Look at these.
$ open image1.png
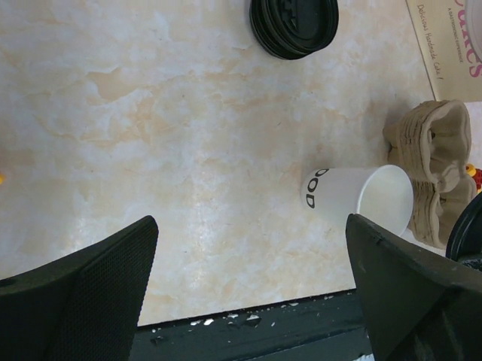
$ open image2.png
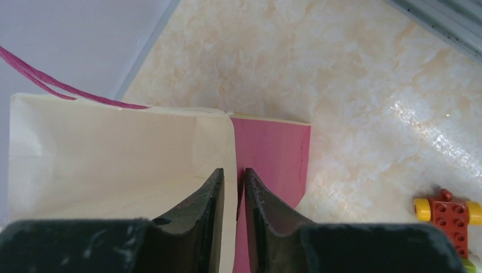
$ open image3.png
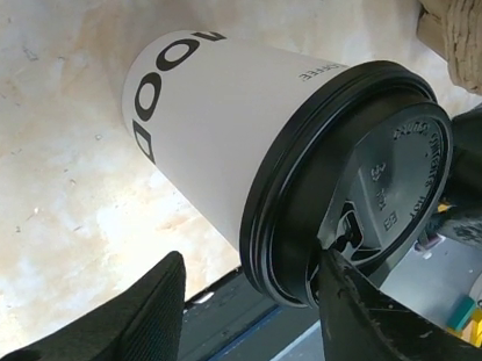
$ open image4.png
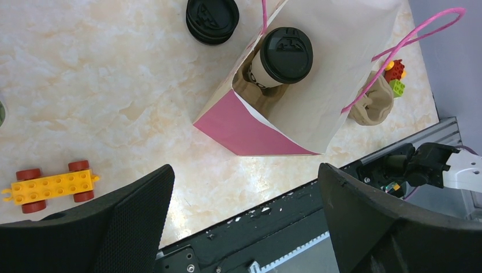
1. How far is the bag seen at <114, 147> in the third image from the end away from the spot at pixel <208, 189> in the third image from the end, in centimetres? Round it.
approx. 24 cm
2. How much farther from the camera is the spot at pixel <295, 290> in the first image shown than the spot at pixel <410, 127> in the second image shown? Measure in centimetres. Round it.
12 cm
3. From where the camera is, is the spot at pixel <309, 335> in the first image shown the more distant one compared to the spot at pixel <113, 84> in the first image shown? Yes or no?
yes
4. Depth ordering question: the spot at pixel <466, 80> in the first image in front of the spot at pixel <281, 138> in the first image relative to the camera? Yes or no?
no
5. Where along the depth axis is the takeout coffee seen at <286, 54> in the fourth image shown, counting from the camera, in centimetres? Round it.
approx. 38 cm
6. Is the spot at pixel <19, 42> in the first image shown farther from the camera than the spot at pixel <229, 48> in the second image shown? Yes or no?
no
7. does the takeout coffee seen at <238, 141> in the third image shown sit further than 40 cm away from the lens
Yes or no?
no
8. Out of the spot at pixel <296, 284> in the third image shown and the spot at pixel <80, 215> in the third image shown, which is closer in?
the spot at pixel <296, 284> in the third image shown
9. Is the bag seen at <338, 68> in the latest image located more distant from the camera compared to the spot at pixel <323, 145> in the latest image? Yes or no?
yes
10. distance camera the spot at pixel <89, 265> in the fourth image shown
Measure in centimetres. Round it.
approx. 7 cm
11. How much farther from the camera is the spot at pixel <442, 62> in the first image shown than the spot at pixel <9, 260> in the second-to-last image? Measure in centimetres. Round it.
27 cm
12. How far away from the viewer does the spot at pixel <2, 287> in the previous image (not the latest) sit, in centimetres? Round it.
approx. 22 cm
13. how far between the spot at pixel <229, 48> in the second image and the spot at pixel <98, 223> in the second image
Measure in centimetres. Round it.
approx. 42 cm
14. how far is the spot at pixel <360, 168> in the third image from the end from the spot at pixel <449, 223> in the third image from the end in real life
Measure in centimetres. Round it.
approx. 11 cm
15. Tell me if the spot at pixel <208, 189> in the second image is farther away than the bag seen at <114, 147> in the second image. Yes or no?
no
